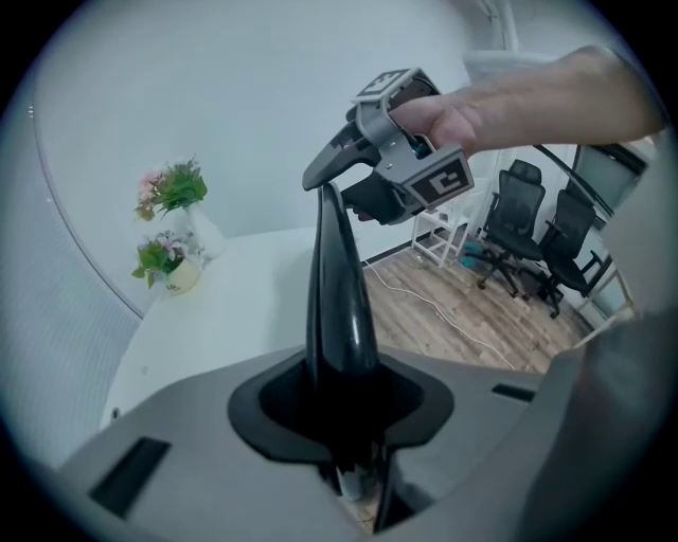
Q1. How far from the surface at <280, 290> is the surface at <381, 258>? (Unit: cm)
A1. 131.7 cm.

Q2. Is distance camera to the surface at <463, 313> smaller than 150 cm? True or false?
A2. True.

Q3. What's the camera depth reading for the surface at <280, 290>? (Unit: cm)
A3. 35.2 cm.

